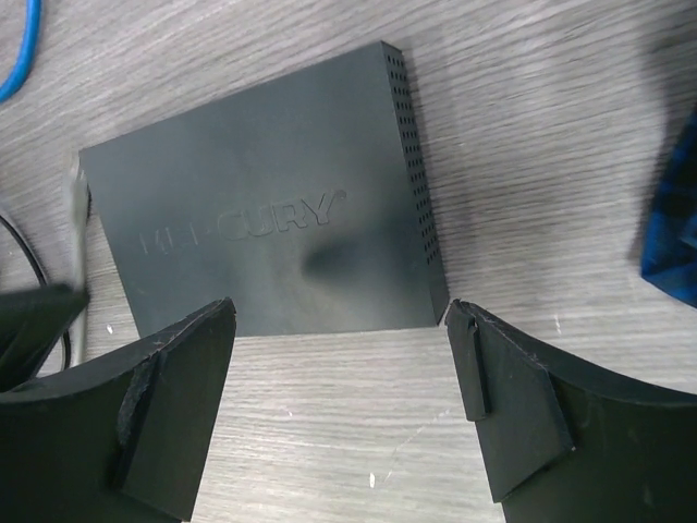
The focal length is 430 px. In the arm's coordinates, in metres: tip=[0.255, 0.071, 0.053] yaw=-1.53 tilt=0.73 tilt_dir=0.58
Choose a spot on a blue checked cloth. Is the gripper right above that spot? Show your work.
Blue checked cloth: pixel (669, 258)
Where the gripper would land: (360, 298)
Gap right in the image ≈ 0.099 m
Gap up in the image ≈ 0.023 m
Image right, in the arm's axes = (cos(yaw), sin(yaw)) = (cos(-1.53), sin(-1.53)) = (0.041, -0.999)
Image up, in the arm's axes = (-sin(yaw), cos(yaw)) = (0.999, 0.041)
Move = gap right · image right + gap up · image up = 0.099 · (0.041, -0.999) + 0.023 · (0.999, 0.041) = (0.027, -0.098) m
Target = tip + move = (0.255, 0.071) + (0.027, -0.098) = (0.282, -0.027) m
Length of the move = √(0.027² + (-0.098)²) = 0.102 m
Lined up (within 0.02 m)? 0.102 ≥ 0.02, so no
